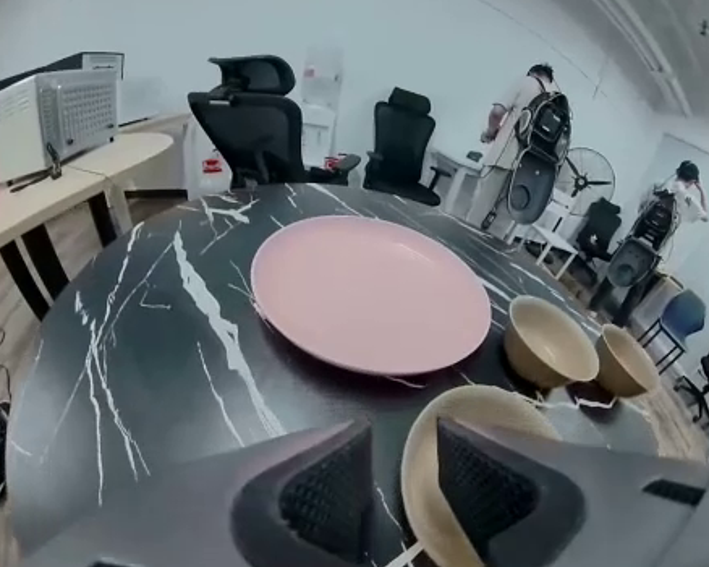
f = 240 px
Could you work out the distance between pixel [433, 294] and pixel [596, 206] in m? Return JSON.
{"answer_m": 3.736}

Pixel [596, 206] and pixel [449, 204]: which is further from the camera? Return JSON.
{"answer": "pixel [596, 206]"}

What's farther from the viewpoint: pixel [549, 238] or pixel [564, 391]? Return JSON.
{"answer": "pixel [549, 238]"}

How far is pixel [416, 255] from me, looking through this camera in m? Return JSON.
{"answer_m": 0.325}

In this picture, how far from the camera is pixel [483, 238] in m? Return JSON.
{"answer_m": 0.479}

